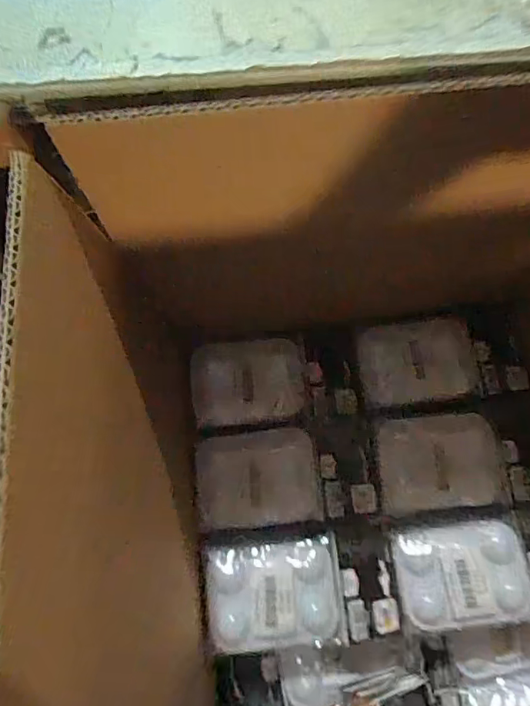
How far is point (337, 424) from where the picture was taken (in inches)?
22.58

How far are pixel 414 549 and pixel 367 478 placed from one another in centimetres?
8.2

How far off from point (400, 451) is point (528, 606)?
181 mm

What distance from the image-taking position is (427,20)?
0.22 m

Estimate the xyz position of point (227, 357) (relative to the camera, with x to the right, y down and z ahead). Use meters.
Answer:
(-0.043, 0.001, 0.573)

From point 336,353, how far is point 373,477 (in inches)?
5.39

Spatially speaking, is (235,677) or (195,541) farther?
(235,677)

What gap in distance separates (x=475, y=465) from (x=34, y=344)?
511 millimetres

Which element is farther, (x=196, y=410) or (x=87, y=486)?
(x=87, y=486)

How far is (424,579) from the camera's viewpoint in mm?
556

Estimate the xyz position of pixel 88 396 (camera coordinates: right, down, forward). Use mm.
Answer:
(-225, 50, 658)

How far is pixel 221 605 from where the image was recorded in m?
0.54

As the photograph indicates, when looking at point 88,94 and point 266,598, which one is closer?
point 88,94

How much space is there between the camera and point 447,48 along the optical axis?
21.3 cm

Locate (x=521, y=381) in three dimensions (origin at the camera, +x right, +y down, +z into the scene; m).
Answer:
(0.291, 0.028, 0.582)

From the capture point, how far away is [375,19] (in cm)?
21.7

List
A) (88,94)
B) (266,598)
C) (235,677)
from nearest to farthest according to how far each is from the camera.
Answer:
(88,94) < (266,598) < (235,677)

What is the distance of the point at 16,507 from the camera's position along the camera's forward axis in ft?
1.98

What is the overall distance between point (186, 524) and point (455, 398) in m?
0.32

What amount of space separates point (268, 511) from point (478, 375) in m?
0.28

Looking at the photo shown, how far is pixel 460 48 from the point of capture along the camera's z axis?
213 mm

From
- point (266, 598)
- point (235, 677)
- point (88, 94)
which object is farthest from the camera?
point (235, 677)

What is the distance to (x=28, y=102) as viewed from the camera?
212mm
